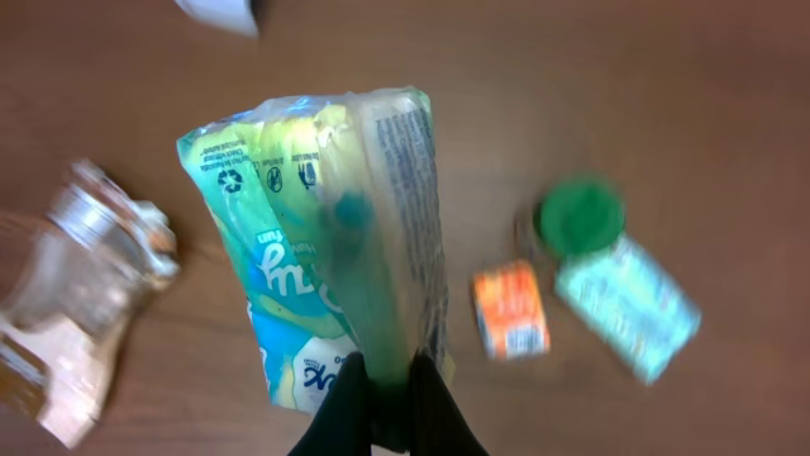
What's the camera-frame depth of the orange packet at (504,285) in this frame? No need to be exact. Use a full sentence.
The orange packet at (504,285) lies at roughly 37 cm from the camera.

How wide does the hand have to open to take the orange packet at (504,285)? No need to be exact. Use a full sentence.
The width across the orange packet at (504,285) works out to 6 cm.

